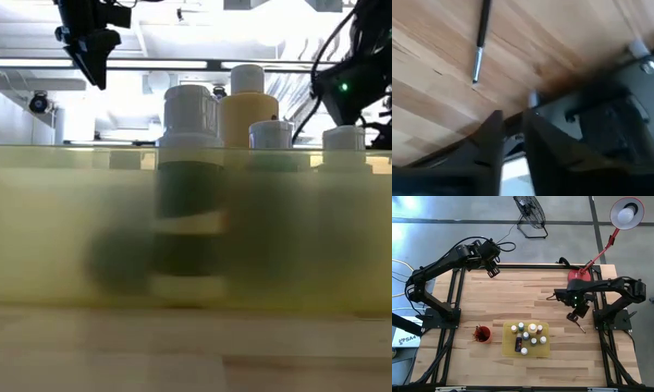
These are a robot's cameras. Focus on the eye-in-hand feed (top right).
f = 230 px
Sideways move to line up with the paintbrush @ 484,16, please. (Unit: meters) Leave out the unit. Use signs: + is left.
0.018
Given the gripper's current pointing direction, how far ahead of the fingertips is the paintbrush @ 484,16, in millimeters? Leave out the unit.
74
